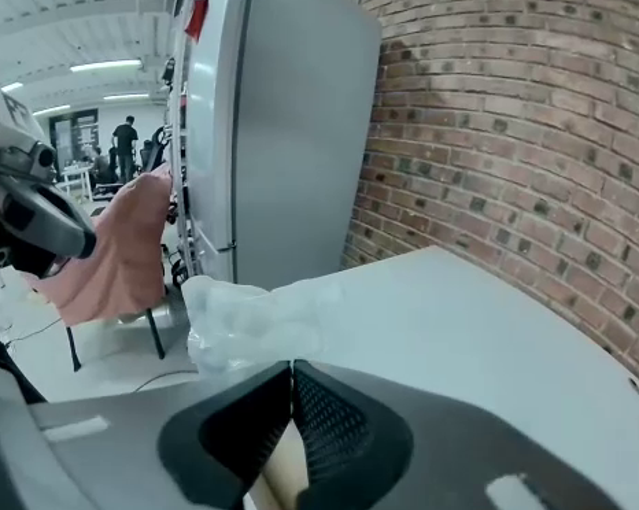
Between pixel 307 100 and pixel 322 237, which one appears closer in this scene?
pixel 307 100

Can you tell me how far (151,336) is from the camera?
0.93 m

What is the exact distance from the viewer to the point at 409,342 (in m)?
0.28

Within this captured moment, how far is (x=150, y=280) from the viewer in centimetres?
75.0

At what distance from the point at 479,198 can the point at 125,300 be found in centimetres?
135.2

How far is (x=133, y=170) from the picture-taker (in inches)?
133.32

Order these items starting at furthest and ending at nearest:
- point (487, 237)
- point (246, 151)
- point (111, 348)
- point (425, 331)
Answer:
point (111, 348) → point (487, 237) → point (246, 151) → point (425, 331)

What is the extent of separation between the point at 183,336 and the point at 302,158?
1144mm

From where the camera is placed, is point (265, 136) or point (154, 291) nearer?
point (265, 136)

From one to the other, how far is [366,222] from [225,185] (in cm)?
59.5

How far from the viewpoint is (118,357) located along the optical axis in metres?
0.74

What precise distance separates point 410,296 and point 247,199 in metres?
0.46

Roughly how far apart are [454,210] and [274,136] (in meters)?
0.57

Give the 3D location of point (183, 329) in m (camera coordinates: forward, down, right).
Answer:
(1.044, 0.453, -0.812)

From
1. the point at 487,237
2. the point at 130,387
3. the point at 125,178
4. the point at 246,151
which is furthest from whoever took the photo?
the point at 125,178

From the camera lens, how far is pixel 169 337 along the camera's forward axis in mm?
968

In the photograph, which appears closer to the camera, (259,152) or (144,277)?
(259,152)

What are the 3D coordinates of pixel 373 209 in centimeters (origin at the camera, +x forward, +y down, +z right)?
(83.5, -18.7, 22.3)

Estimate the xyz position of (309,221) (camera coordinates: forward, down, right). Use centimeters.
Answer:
(71.0, -11.6, -3.5)

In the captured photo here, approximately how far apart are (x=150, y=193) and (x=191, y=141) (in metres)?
0.25

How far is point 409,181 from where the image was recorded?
696 millimetres

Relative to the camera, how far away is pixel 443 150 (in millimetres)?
581

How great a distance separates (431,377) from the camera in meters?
0.23
